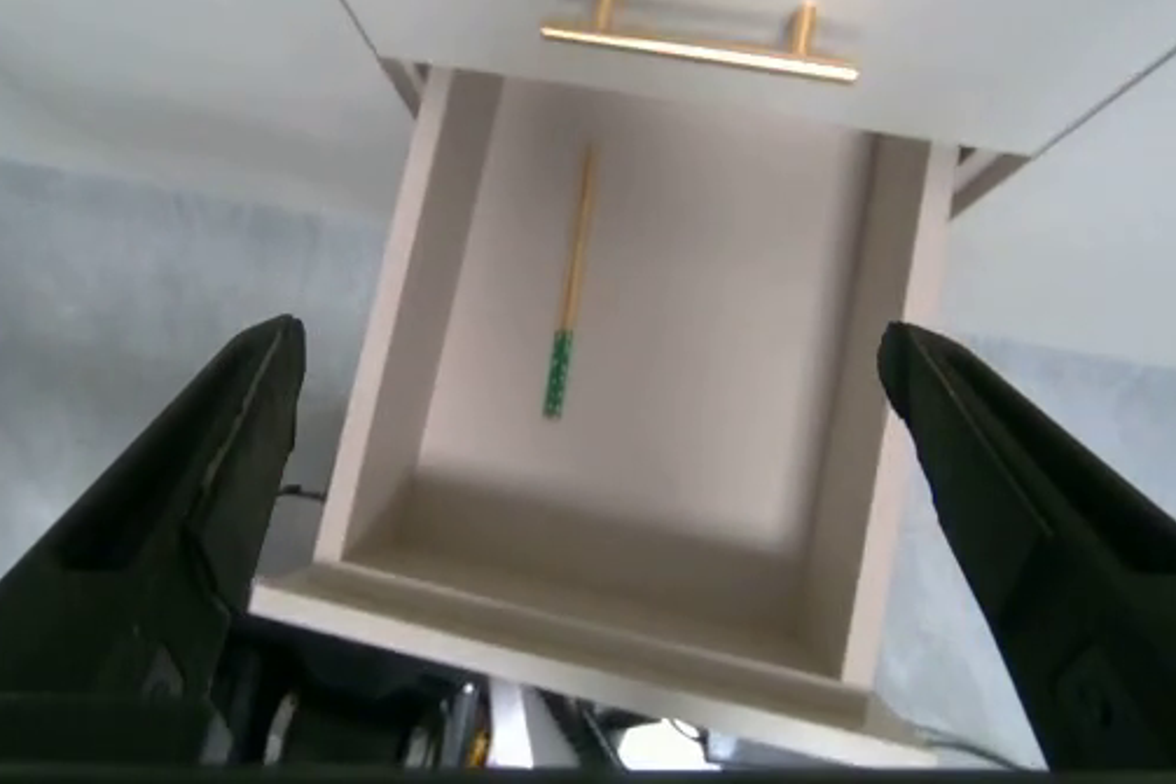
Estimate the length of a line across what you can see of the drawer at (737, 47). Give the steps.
True size ~ 38.3 cm
Edge pixels: (377, 47), (1172, 47)
Size in the image = 1172 - 377 = 795 px
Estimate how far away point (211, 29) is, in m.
0.461
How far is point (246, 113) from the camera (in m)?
0.602
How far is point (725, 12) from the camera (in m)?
0.349
